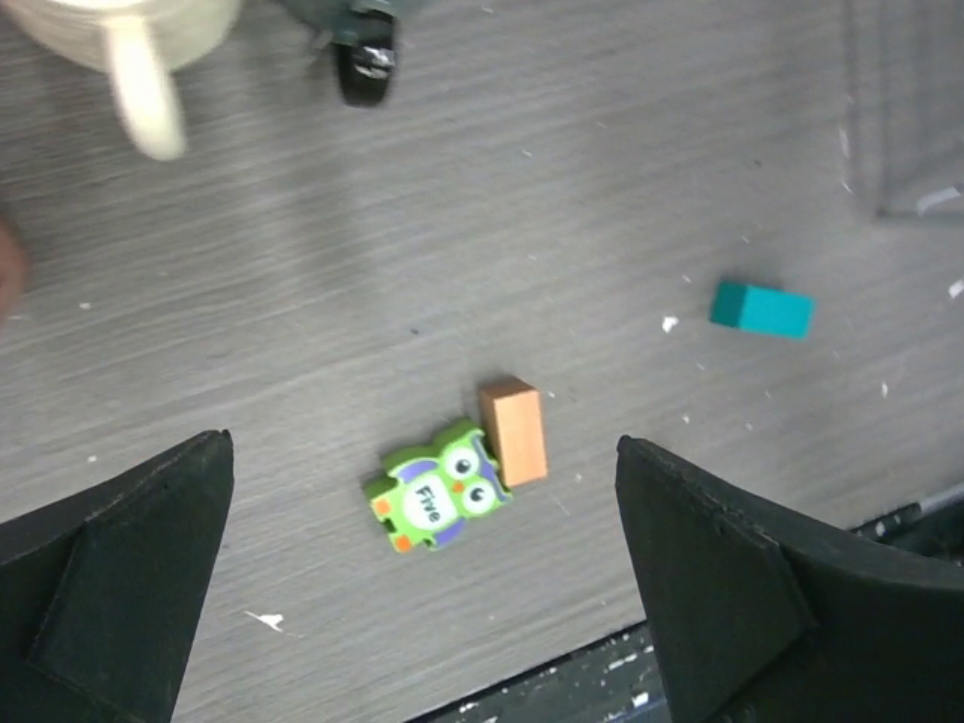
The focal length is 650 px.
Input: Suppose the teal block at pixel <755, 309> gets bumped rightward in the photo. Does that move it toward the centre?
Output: No.
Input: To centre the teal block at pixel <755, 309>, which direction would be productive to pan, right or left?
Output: Right.
